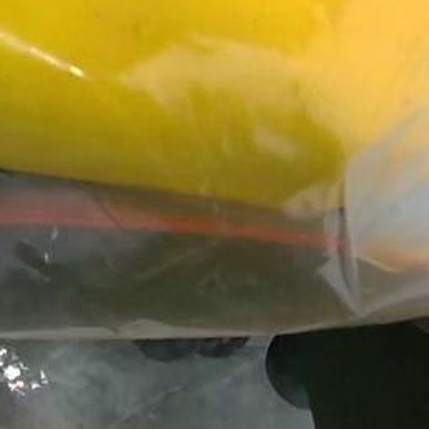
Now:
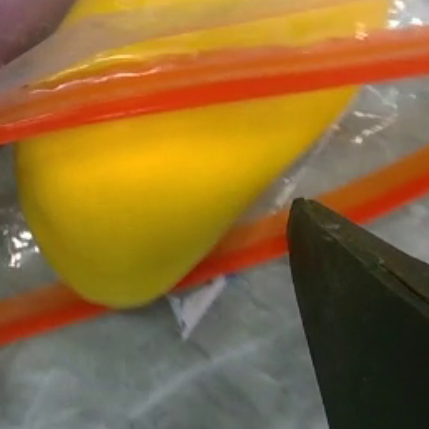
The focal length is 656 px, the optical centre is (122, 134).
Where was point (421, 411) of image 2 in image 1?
on the gripper
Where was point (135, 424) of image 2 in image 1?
out of view
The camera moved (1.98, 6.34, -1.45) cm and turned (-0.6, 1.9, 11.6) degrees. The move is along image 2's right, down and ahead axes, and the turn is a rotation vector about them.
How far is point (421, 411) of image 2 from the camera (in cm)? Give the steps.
In image 1: it moves with the camera, so can't triangulate
Depth ≈ 8.3 cm
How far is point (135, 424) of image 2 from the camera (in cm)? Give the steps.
In image 1: out of view, so can't triangulate
Depth ≈ 17.9 cm
